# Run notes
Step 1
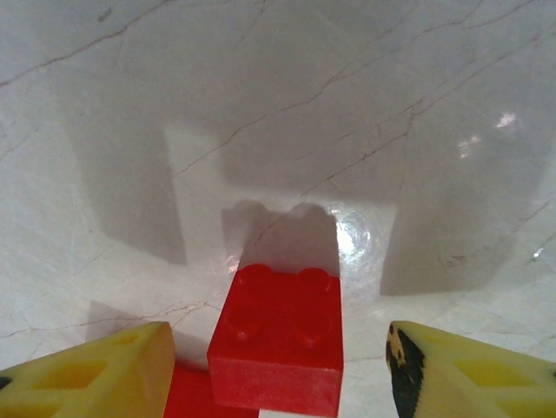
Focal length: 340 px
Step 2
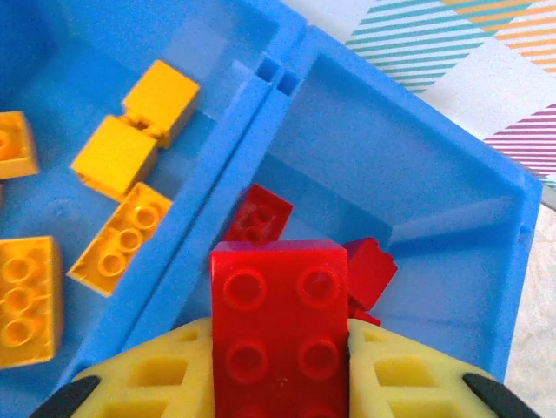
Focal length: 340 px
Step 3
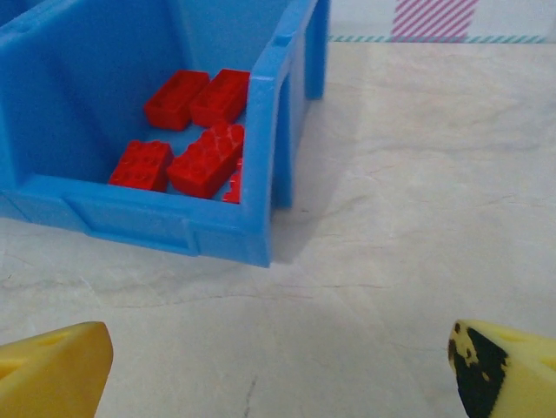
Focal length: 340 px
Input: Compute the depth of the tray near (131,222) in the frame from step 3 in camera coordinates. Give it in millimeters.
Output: approx. 183 millimetres
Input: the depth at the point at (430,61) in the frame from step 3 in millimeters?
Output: approx. 357 millimetres
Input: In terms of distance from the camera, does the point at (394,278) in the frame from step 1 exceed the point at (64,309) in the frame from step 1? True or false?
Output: false
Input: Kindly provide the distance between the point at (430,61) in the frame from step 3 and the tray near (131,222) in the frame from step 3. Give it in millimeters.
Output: approx. 339 millimetres
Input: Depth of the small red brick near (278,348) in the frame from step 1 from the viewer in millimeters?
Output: approx. 79 millimetres
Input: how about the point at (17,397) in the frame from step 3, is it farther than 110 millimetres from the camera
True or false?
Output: false
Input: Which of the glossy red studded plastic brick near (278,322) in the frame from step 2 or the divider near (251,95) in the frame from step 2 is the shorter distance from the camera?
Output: the glossy red studded plastic brick
